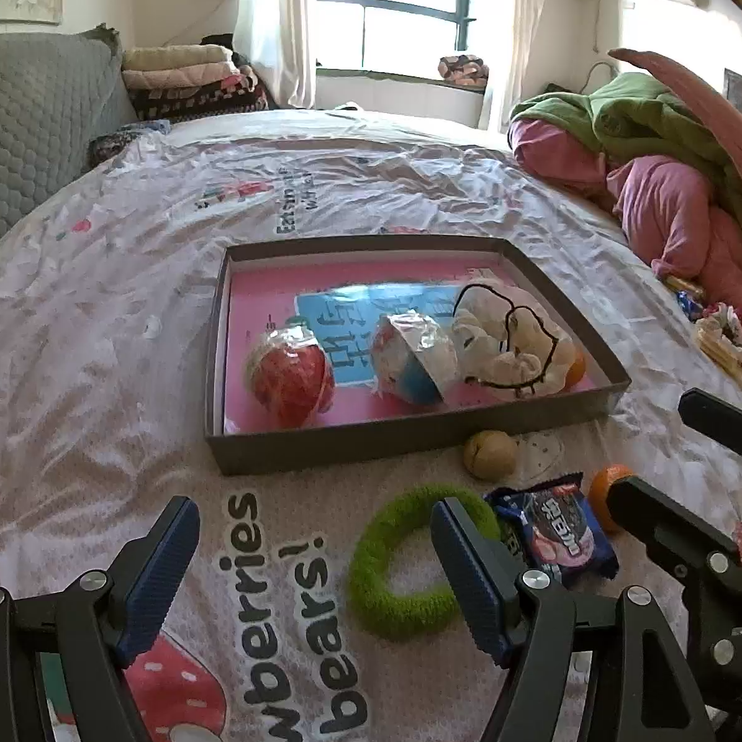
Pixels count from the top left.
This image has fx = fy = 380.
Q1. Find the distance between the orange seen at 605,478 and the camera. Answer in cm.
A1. 17.7cm

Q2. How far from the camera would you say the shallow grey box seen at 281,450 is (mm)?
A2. 207mm

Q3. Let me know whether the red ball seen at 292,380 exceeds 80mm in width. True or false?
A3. False

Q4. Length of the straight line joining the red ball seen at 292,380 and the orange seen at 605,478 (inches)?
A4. 7.6in

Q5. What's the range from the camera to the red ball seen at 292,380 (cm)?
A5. 20.3cm

